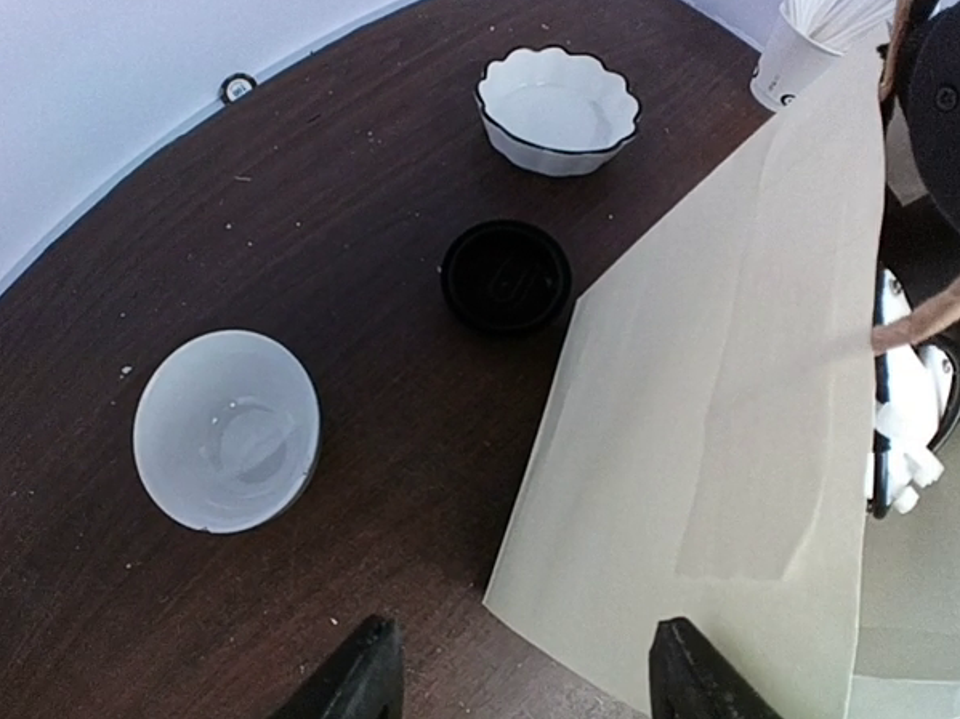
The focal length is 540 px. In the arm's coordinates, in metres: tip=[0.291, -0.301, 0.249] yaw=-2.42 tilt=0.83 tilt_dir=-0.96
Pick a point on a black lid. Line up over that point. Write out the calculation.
Black lid: pixel (505, 274)
Going straight down, the gripper lands at: (480, 600)
Error right in the image ~ 0.011 m
Error up in the image ~ 0.220 m
Image right, in the arm's axes = (cos(yaw), sin(yaw)) = (cos(-2.42), sin(-2.42)) = (-0.751, -0.661)
Image up, in the arm's axes = (-sin(yaw), cos(yaw)) = (0.661, -0.751)
Move = error right * image right + error up * image up = 0.011 * (-0.751, -0.661) + 0.220 * (0.661, -0.751) = (0.137, -0.172) m
Goal = tip + move = (0.291, -0.301) + (0.137, -0.172) = (0.428, -0.473) m
Length of the move = sqrt(0.137**2 + (-0.172)**2) = 0.220 m
Lined up before the move (within 0.02 m)? 0.220 >= 0.02, so no
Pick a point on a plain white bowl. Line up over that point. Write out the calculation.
Plain white bowl: pixel (228, 410)
Going straight down, the gripper lands at: (480, 600)
Error right in the image ~ -0.165 m
Error up in the image ~ 0.104 m
Image right, in the arm's axes = (cos(yaw), sin(yaw)) = (cos(-2.42), sin(-2.42)) = (-0.751, -0.661)
Image up, in the arm's axes = (-sin(yaw), cos(yaw)) = (0.661, -0.751)
Move = error right * image right + error up * image up = -0.165 * (-0.751, -0.661) + 0.104 * (0.661, -0.751) = (0.193, 0.031) m
Goal = tip + move = (0.291, -0.301) + (0.193, 0.031) = (0.484, -0.270) m
Length of the move = sqrt(0.193**2 + 0.031**2) = 0.195 m
Lined up before the move (within 0.02 m)? 0.195 >= 0.02, so no
